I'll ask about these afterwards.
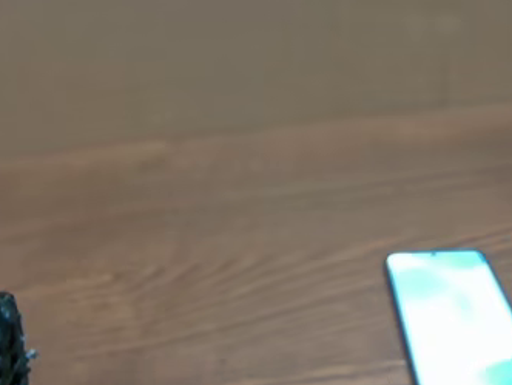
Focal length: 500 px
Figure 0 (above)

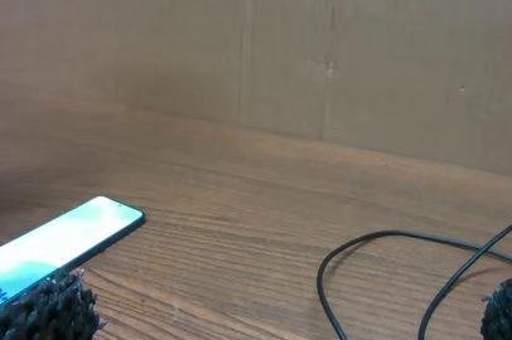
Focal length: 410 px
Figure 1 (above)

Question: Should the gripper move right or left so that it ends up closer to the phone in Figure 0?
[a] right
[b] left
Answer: [a] right

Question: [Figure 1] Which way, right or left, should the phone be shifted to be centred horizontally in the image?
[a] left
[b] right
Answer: [b] right

